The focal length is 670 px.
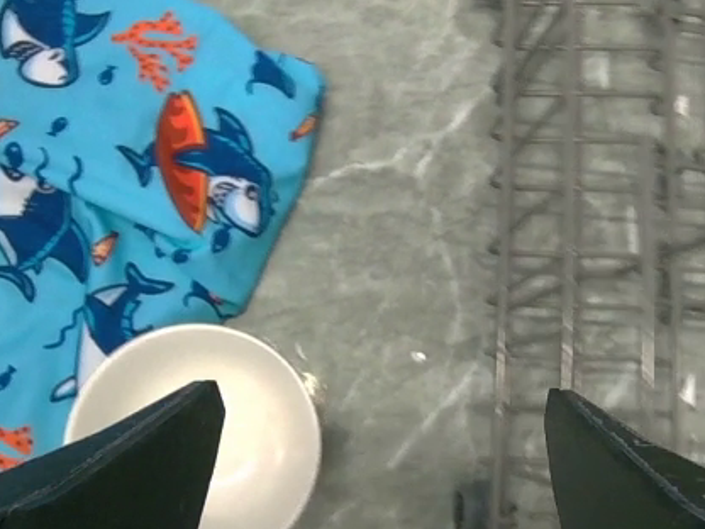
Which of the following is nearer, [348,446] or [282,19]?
[348,446]

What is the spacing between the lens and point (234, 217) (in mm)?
368

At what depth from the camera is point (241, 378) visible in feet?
1.156

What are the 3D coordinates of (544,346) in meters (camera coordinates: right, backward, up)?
(0.119, -0.400, -0.051)

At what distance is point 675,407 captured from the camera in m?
0.397

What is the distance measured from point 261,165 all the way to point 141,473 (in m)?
0.291

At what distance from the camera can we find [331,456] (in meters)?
0.376

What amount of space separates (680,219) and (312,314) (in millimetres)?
251

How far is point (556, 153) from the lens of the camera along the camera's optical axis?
43.1 centimetres

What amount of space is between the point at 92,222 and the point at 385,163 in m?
0.172

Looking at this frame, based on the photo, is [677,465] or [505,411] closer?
[677,465]

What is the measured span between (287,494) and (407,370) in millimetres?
105

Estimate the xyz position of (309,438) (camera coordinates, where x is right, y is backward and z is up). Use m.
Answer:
(-0.021, -0.325, -0.086)

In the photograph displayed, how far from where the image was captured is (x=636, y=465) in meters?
0.093

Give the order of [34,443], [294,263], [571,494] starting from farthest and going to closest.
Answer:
[294,263] → [34,443] → [571,494]

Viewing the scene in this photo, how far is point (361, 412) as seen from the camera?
1.256 feet

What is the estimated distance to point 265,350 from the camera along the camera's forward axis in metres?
0.326

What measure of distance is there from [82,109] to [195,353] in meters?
0.140

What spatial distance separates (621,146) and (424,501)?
0.863 feet

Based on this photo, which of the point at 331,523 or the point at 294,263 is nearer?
the point at 331,523

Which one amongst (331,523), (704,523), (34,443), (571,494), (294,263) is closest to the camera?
(704,523)

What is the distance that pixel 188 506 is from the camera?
129 mm

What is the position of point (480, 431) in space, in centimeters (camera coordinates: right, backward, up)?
(7.7, -38.5, -10.0)
